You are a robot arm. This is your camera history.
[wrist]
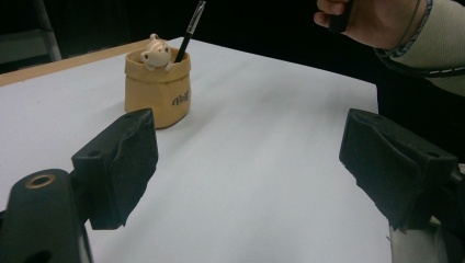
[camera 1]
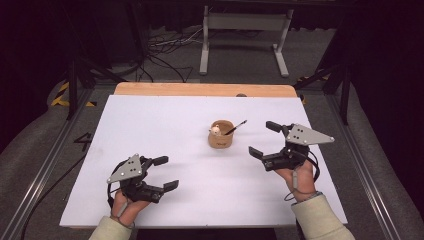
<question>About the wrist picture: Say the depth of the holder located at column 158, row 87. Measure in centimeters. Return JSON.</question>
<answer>{"estimate_cm": 26.0}</answer>
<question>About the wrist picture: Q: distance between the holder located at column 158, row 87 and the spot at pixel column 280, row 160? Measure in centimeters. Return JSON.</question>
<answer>{"estimate_cm": 15.7}</answer>
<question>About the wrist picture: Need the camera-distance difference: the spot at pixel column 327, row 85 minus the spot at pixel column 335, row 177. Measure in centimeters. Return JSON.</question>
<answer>{"estimate_cm": 22.7}</answer>
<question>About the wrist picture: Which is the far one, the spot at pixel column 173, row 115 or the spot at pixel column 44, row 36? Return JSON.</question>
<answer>{"estimate": "spot at pixel column 44, row 36"}</answer>
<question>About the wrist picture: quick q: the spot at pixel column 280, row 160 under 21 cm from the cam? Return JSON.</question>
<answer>{"estimate": false}</answer>
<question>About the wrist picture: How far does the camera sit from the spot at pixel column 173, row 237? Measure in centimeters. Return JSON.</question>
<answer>{"estimate_cm": 17.8}</answer>
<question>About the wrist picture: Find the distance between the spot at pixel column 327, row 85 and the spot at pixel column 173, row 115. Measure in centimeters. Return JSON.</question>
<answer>{"estimate_cm": 33.2}</answer>
